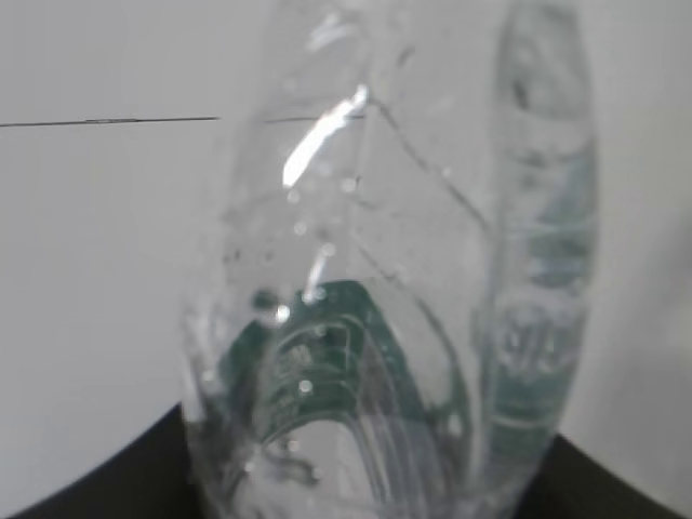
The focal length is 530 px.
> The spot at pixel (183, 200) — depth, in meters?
about 0.447 m
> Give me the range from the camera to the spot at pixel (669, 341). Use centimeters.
about 16.4 cm
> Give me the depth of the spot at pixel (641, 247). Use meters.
about 0.175 m
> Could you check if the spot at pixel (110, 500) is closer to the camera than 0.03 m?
no
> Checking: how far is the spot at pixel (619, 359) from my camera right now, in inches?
about 7.4 in
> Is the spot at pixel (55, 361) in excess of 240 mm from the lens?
yes
